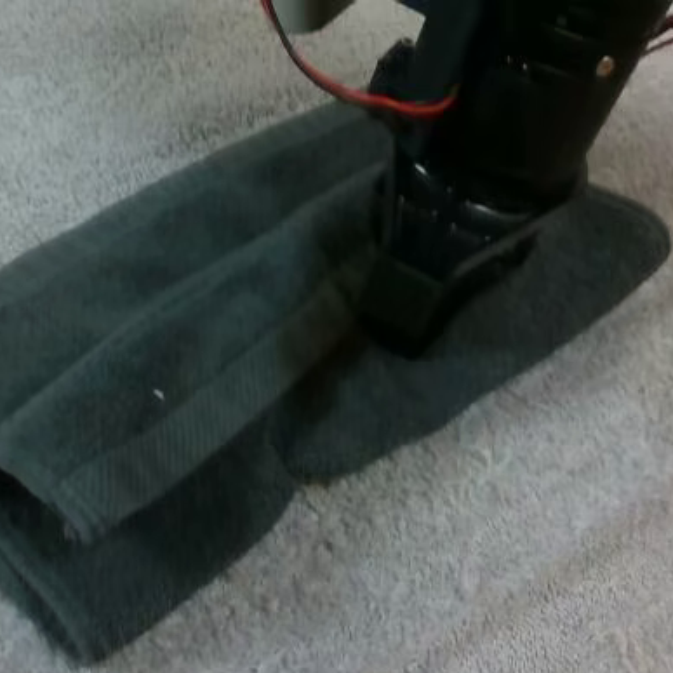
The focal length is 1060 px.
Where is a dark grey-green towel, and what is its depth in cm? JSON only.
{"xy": [112, 413], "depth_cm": 26.0}
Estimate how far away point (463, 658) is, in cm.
28.1
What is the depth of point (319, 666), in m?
0.270
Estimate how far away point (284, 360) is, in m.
0.285
